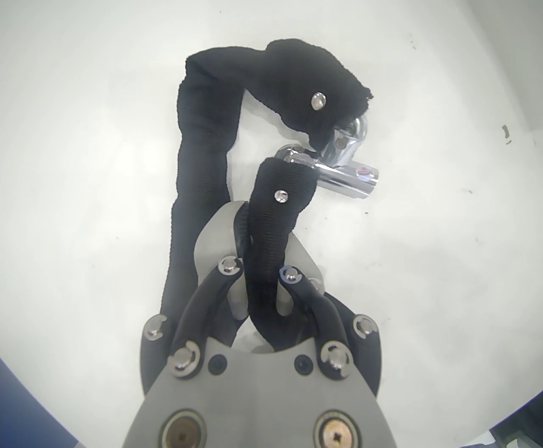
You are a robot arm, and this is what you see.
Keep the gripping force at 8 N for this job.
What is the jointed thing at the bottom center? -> It is a robot gripper with two fingers.
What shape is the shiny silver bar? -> It is a short, rounded cylinder.
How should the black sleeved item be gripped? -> Firmly, around the fabric sleeve.
From the camera, how far is the chrome lock at (348, 176)? -> 11.1 centimetres
How far away from the viewer does pixel (121, 413) sit? -> 18.3 centimetres
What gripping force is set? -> 8 N
